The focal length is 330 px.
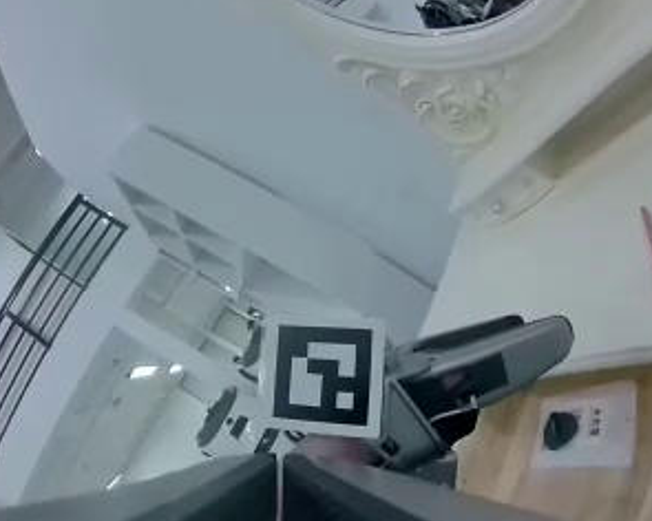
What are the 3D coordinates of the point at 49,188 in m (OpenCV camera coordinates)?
(-3.442, -0.987, 3.365)

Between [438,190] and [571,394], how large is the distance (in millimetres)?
566

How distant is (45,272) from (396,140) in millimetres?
4007

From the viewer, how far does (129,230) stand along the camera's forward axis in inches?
123.70

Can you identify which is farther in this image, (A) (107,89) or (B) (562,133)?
(A) (107,89)

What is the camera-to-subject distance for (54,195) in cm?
335.7

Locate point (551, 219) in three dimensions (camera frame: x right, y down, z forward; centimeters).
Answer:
(33.8, -6.5, 46.3)

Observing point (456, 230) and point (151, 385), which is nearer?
point (456, 230)

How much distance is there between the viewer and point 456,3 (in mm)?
2893

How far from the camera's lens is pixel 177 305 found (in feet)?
11.657

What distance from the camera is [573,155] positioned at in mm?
476

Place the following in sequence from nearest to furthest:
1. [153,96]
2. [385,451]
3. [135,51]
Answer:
1. [385,451]
2. [135,51]
3. [153,96]

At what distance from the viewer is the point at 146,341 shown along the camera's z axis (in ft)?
9.449

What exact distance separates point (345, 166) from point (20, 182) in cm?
466.8

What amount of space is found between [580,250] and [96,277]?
3691 mm

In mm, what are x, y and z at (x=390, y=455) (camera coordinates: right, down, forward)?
(36, 102, 159)

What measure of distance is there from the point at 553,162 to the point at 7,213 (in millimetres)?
5119

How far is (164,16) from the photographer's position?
26.99 inches

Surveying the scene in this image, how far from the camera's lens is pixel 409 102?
616mm

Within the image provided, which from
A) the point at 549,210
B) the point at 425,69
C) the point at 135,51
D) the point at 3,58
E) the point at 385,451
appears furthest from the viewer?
the point at 3,58

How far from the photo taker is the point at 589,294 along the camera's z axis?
324mm

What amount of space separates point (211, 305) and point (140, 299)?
80.5 cm

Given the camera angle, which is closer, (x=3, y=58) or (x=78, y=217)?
(x=3, y=58)
